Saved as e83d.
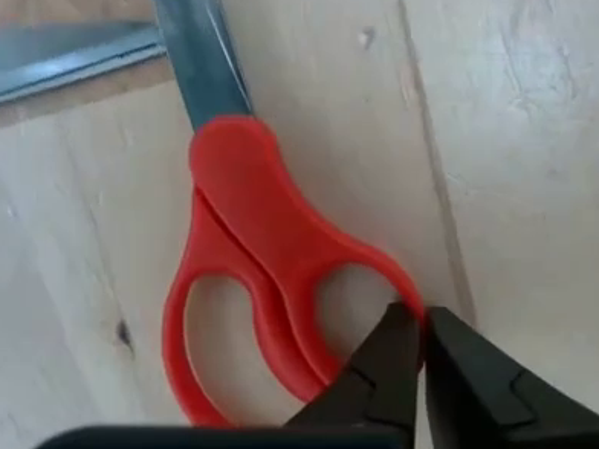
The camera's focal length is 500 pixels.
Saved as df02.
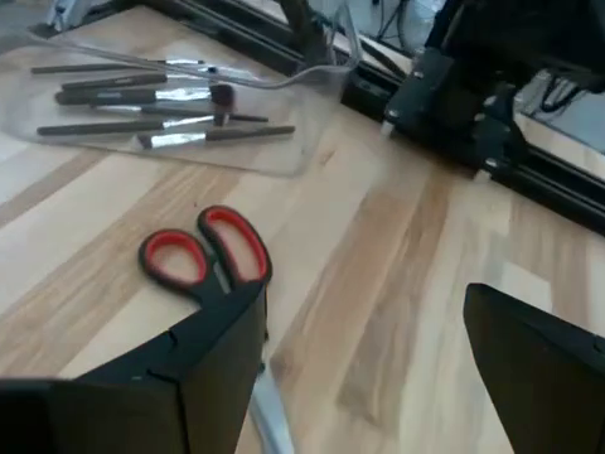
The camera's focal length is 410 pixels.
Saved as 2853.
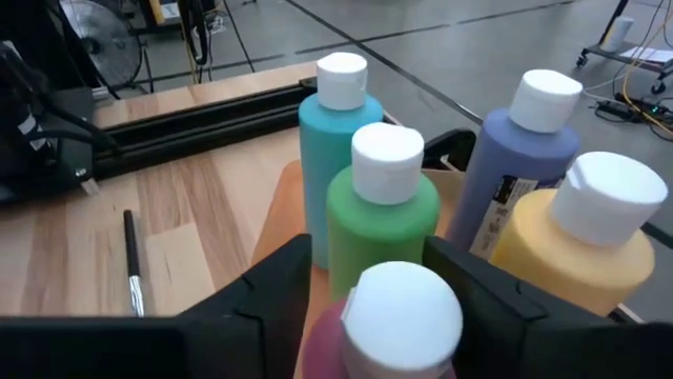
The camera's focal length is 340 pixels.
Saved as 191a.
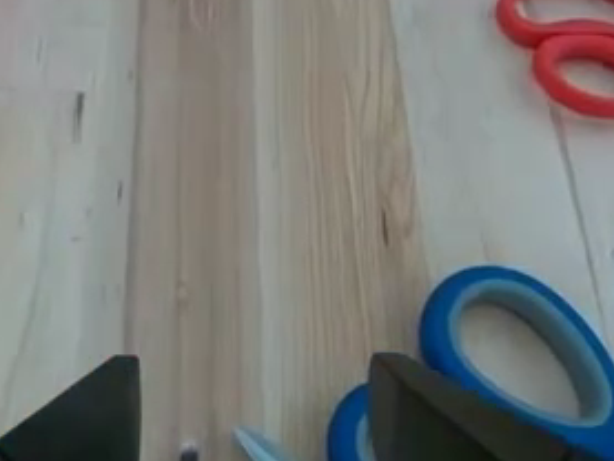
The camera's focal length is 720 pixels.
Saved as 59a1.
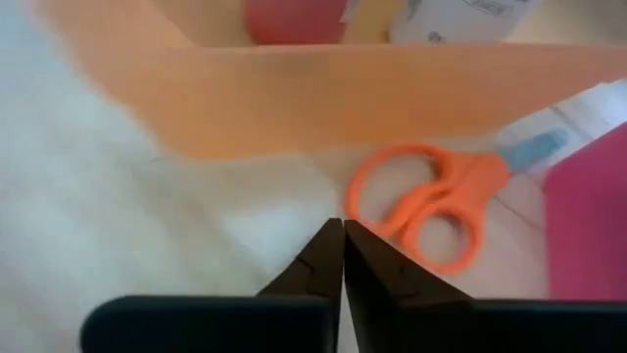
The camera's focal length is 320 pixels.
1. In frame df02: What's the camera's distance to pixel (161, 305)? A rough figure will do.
Approx. 25 centimeters
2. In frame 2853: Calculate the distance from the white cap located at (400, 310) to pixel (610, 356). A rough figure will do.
Approx. 4 centimeters
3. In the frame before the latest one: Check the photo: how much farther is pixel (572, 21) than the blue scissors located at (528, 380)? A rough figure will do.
Approx. 6 centimeters
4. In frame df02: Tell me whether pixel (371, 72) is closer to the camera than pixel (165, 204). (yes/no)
No
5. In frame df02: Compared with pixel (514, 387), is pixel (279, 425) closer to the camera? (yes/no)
No
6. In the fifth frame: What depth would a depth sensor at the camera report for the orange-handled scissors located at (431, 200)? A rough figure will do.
Approx. 14 centimeters
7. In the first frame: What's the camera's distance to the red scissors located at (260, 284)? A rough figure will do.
Approx. 10 centimeters
